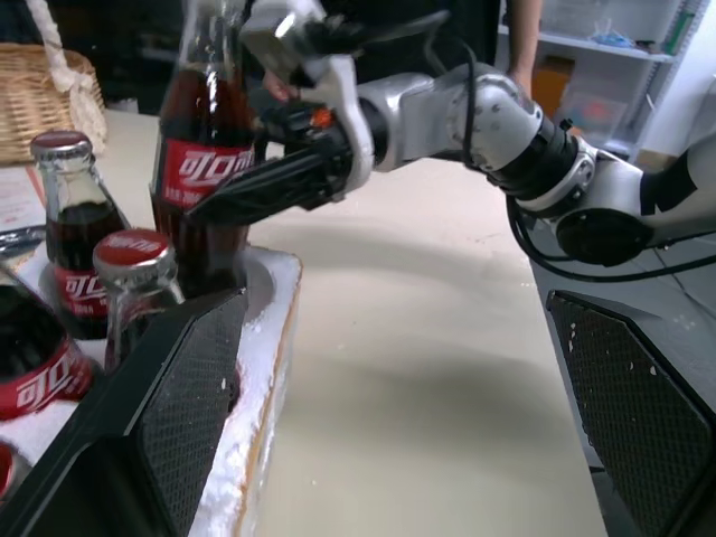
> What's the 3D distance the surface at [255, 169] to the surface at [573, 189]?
around 24.4 cm
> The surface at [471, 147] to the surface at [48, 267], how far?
around 29.1 cm
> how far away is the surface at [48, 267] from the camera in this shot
around 27.3 cm
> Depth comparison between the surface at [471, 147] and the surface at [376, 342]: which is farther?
the surface at [376, 342]
